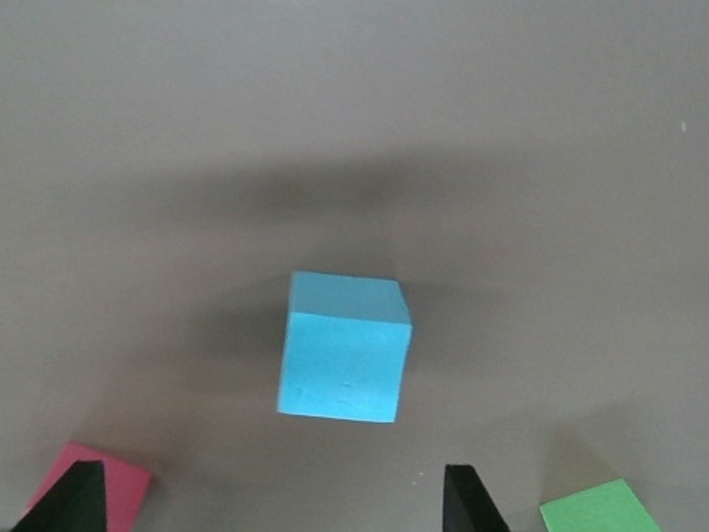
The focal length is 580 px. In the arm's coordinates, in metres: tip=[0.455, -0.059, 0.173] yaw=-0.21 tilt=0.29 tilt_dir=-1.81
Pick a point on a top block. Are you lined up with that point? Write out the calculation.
Top block: pixel (349, 323)
Spot straight below the gripper: (297, 253)
Gap right in the image ≈ 0.027 m
Gap up in the image ≈ -0.015 m
Image right, in the arm's axes = (cos(yaw), sin(yaw)) = (cos(-0.21), sin(-0.21)) = (0.978, -0.208)
Image up, in the arm's axes = (-sin(yaw), cos(yaw)) = (0.208, 0.978)
Move = gap right · image right + gap up · image up = 0.027 · (0.978, -0.208) + (-0.015) · (0.208, 0.978) = (0.023, -0.020) m
Target = tip + move = (0.455, -0.059) + (0.023, -0.020) = (0.478, -0.079) m
Distance to move = √(0.023² + (-0.020)²) = 0.030 m
Lined up (within 0.02 m)? 0.030 ≥ 0.02, so no
